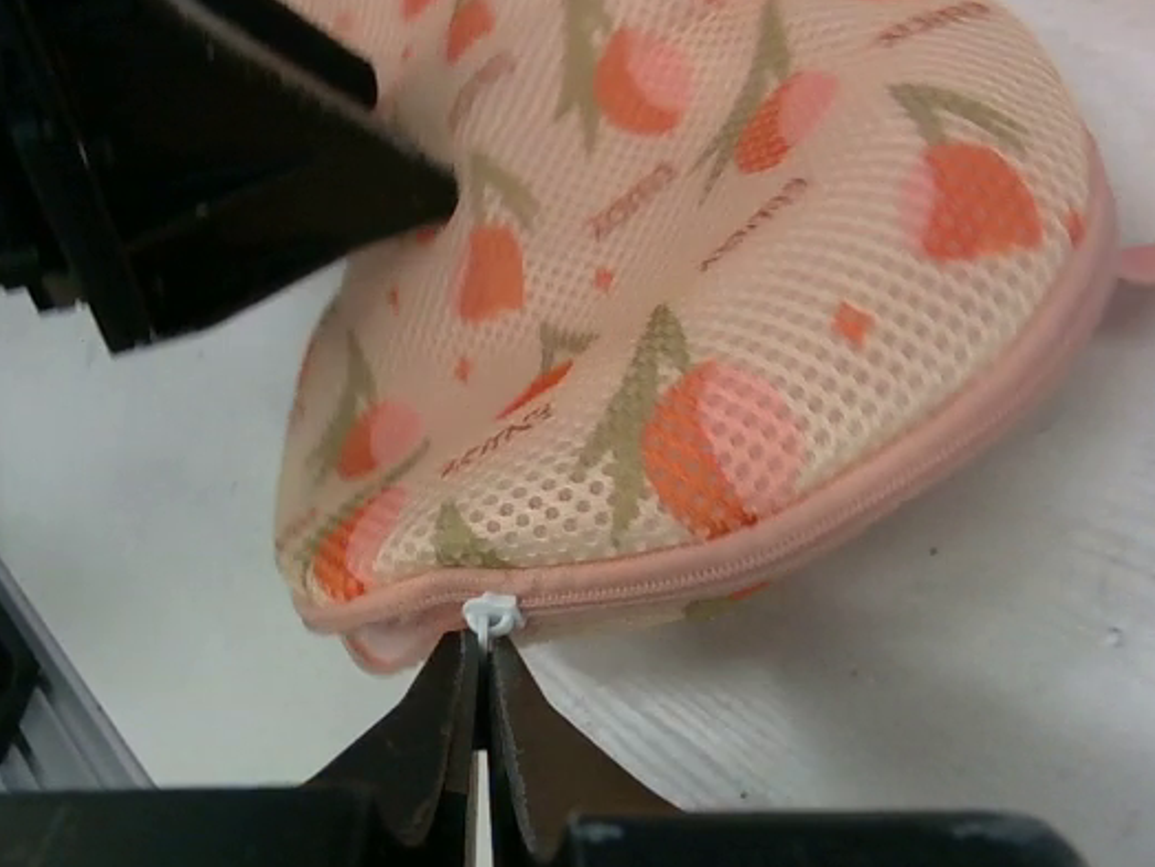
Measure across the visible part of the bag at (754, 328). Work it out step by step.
True size: about 15.7 cm
Edge pixels: (318, 328), (1094, 328)
Apparent size = 1094 - 318 = 776 px
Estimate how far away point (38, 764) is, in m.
0.378
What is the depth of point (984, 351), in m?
0.120
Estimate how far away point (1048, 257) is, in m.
0.120
